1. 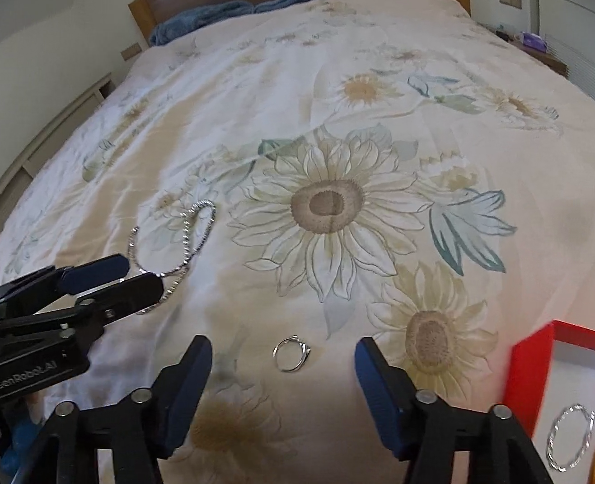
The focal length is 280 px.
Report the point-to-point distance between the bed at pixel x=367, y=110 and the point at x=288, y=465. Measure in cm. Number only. 29.8
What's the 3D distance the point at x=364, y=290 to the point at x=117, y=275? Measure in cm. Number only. 17.3
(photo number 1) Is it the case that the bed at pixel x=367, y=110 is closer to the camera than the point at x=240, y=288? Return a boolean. false
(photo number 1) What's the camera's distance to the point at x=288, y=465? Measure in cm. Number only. 10.4
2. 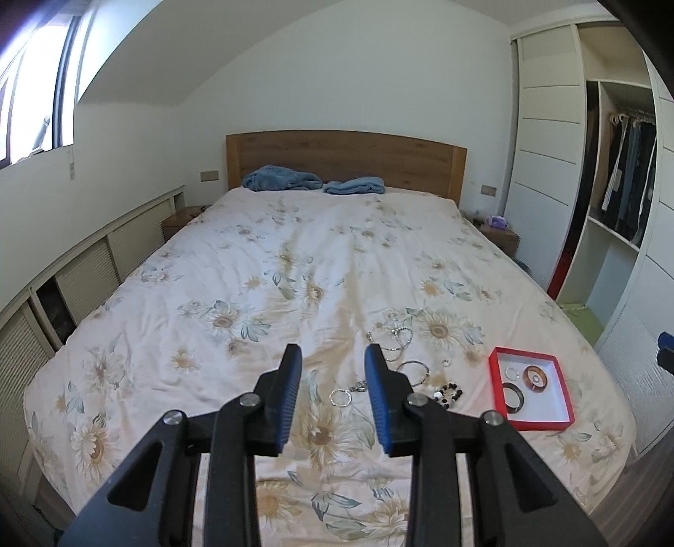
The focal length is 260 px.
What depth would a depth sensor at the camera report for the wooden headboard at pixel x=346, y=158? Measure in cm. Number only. 173.1
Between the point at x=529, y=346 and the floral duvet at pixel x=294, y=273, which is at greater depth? floral duvet at pixel x=294, y=273
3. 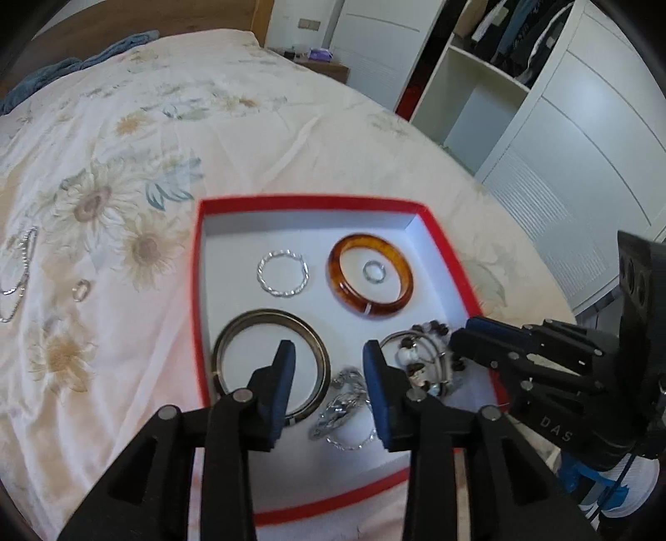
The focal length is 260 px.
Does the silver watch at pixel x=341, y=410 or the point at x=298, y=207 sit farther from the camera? point at x=298, y=207
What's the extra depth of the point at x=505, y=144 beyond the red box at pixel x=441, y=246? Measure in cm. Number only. 57.6
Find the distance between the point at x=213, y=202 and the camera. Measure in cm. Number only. 16.5
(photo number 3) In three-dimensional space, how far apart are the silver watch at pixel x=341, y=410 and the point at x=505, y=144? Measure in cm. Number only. 119.9
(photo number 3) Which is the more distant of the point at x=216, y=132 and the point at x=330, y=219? point at x=216, y=132
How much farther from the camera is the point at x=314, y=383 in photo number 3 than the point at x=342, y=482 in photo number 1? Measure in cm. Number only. 6.2
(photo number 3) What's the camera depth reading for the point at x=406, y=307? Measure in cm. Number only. 20.9
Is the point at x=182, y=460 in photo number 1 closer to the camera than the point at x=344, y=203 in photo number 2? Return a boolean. true
